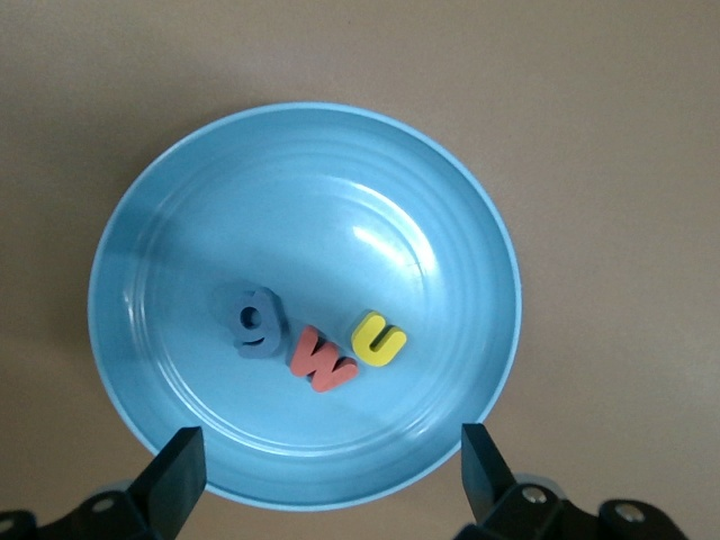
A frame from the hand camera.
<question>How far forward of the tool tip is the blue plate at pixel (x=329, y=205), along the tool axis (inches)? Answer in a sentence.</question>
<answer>Ignoring sideways offset, the blue plate is ahead of the fingertips along the gripper's axis by 2.2 inches.</answer>
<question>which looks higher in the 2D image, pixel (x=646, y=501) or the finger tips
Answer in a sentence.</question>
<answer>In the 2D image, the finger tips appear higher than pixel (x=646, y=501).</answer>
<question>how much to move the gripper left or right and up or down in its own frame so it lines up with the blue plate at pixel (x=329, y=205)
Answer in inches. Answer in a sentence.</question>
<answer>Move the gripper 0.2 inches to the left and 3.4 inches up.</answer>
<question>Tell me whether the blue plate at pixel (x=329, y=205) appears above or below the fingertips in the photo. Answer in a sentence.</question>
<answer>In the photo, the blue plate at pixel (x=329, y=205) is above the fingertips.</answer>
